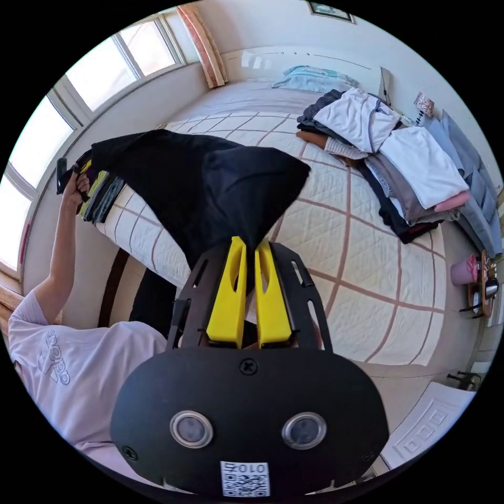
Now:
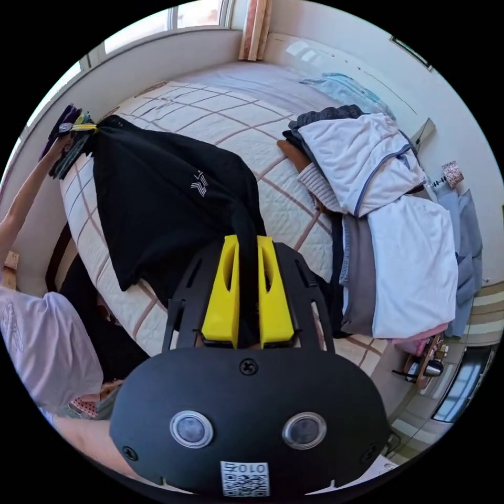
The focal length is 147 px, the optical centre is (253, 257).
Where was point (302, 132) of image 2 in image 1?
[316, 119]
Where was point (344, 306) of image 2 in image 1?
[399, 209]
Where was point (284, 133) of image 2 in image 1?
[298, 126]
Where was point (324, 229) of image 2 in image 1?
[357, 176]
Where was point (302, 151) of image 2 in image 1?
[318, 132]
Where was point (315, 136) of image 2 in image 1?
[326, 118]
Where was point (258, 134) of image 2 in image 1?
[278, 134]
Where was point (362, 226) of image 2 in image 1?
[380, 157]
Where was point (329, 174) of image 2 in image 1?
[347, 136]
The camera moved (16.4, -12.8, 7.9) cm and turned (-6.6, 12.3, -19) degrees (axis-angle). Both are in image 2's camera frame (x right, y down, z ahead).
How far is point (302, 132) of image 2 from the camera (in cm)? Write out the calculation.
In image 1: (316, 119)
Lens distortion: too large to triangulate
Estimated depth ~ 22.6 cm
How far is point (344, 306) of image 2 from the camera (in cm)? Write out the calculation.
In image 1: (399, 209)
Lens distortion: too large to triangulate
Estimated depth ~ 24.7 cm
